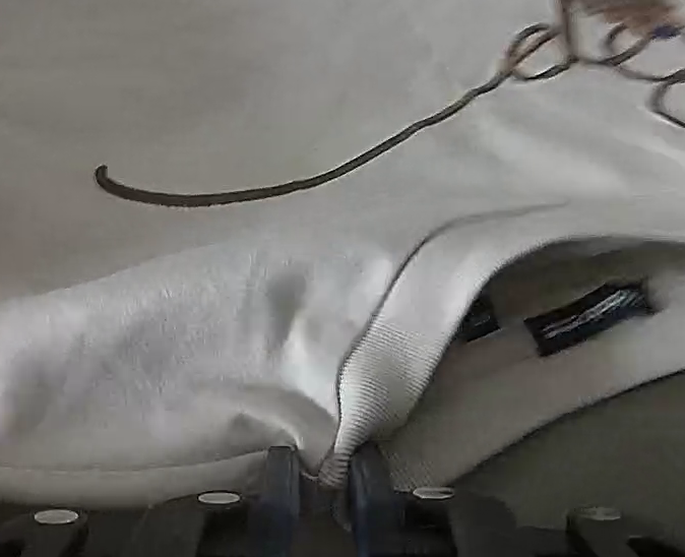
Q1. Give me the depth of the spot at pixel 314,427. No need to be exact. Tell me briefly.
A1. 153 mm.

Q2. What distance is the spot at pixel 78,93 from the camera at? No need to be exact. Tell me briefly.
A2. It's about 277 mm away.

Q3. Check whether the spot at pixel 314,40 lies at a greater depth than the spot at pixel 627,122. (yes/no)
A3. yes

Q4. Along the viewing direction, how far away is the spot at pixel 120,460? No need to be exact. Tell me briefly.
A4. Maybe 158 mm.

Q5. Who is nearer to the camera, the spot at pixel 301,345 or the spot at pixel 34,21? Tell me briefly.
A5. The spot at pixel 301,345, I think.

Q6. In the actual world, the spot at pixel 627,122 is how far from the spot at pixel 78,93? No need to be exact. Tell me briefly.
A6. About 204 mm.

